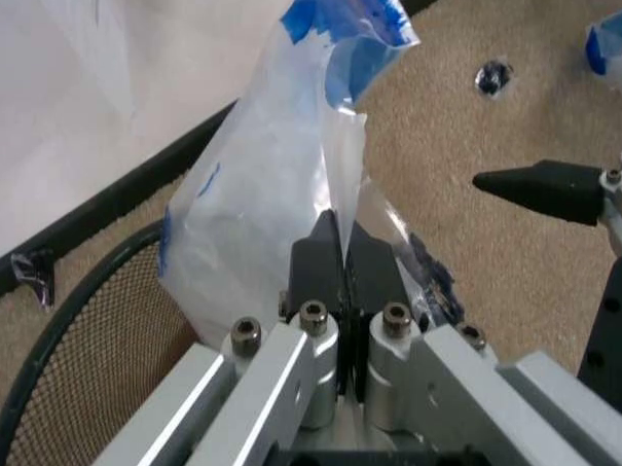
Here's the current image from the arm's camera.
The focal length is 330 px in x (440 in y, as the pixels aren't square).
Query: Determine whether the point at (172,427) or the point at (100,414) is closer to the camera.
Result: point at (172,427)
Query: Please report the distance between the lens and the point at (198,228). I need it in cm. Leave out the unit.
Result: 16.4
Query: Give the depth of the point at (574,182) relative to the camera. I need it in cm. Leave out the unit.
Result: 17.6
Query: Is it the point at (308,209) or the point at (68,219) that's farther from the camera?
Result: point at (68,219)
Query: distance from camera to the point at (385,421)? I need it in cm. Leave out the unit.
Result: 9.2
